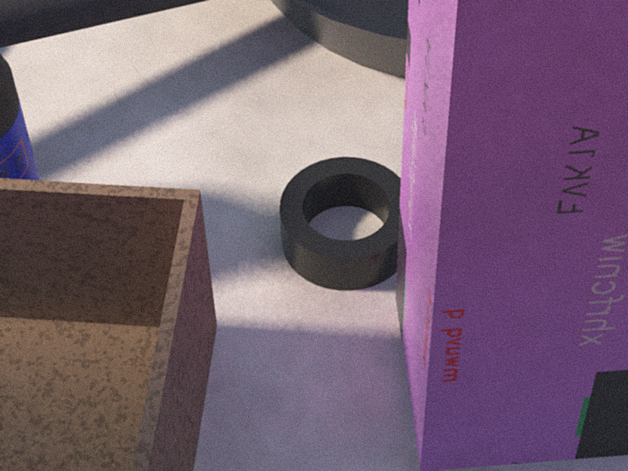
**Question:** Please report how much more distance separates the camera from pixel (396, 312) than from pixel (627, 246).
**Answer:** 12.9 cm.

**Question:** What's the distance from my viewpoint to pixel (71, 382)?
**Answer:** 49.1 cm.

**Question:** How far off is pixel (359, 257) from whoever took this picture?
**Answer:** Close to 50.3 cm.

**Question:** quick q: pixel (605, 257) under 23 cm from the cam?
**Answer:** no

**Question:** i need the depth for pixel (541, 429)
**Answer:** Looks like 45.4 cm.

